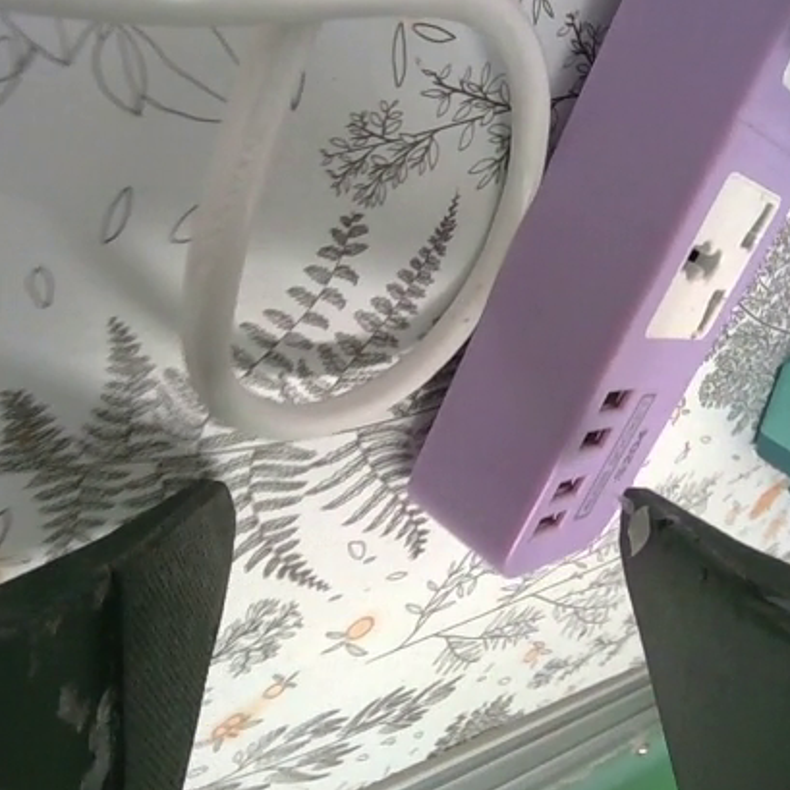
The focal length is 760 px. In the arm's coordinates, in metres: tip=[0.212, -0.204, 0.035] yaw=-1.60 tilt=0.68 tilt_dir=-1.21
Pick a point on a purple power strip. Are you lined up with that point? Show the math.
Purple power strip: at (638, 308)
Spot straight below the gripper: (351, 431)
Error right in the image ≈ 0.041 m
Error up in the image ≈ 0.034 m
Image right, in the arm's axes = (cos(yaw), sin(yaw)) = (cos(-1.60), sin(-1.60)) = (-0.029, -1.000)
Image up, in the arm's axes = (-sin(yaw), cos(yaw)) = (1.000, -0.029)
Move = error right × image right + error up × image up = 0.041 × (-0.029, -1.000) + 0.034 × (1.000, -0.029) = (0.033, -0.042) m
Goal = tip + move = (0.212, -0.204) + (0.033, -0.042) = (0.245, -0.246) m
Length of the move = √(0.033² + (-0.042)²) = 0.053 m
Lined up (within 0.02 m)? 0.053 ≥ 0.02, so no
